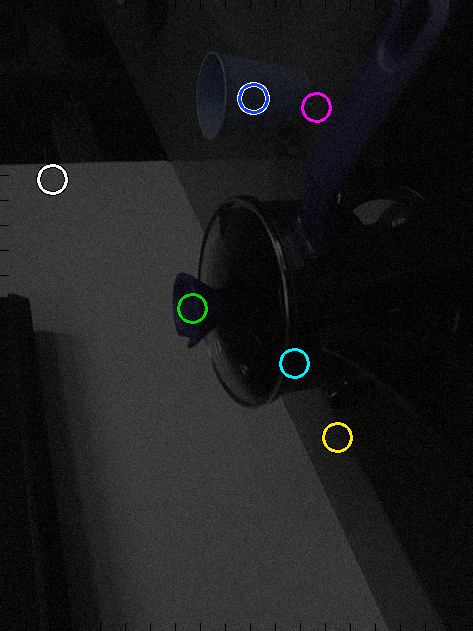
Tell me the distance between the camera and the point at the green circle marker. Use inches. 15.5 inches
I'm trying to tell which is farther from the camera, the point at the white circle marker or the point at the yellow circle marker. The point at the white circle marker
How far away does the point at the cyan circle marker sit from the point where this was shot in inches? 13.4 inches
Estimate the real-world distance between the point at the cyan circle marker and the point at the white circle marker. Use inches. 27.8 inches
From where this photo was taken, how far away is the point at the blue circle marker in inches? 19.2 inches
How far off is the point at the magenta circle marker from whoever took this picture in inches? 20.2 inches
